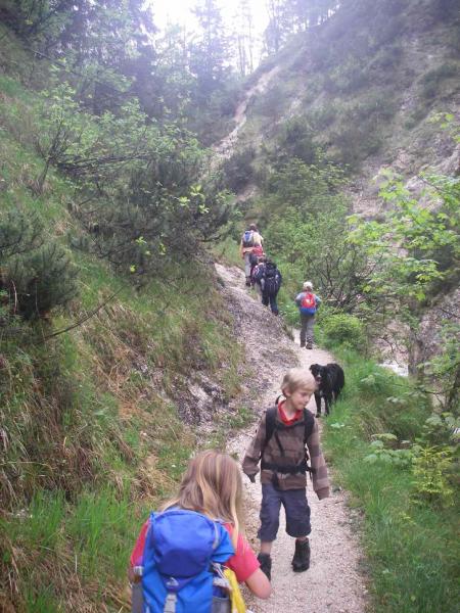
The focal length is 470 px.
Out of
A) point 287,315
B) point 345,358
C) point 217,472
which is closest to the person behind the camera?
point 217,472

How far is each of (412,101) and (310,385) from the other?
26.5 metres

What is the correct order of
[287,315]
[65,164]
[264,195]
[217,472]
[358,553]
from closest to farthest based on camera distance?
[217,472], [358,553], [65,164], [287,315], [264,195]

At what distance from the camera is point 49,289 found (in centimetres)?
409

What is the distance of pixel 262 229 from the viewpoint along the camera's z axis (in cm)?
2245

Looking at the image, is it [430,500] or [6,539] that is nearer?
[6,539]

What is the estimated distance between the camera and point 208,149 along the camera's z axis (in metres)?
11.6

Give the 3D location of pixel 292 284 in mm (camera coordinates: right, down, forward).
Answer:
(2325, -813, 17312)

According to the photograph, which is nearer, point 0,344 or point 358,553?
point 0,344

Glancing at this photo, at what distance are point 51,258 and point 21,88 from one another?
8909mm

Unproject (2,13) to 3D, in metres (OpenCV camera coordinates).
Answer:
(-5.41, -6.97, 11.14)

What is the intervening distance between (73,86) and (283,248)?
1086cm

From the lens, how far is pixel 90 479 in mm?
3943

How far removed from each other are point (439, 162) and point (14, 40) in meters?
17.7

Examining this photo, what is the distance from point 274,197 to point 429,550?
2013 centimetres

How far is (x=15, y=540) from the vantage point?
274cm

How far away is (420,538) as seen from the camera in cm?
422

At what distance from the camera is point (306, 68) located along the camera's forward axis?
3544 centimetres

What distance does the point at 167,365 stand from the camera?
702cm

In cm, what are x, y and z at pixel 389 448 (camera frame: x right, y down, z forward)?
(257, 228, 753)

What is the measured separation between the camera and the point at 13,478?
324cm

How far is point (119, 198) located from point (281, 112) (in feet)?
88.0

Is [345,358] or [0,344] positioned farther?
[345,358]
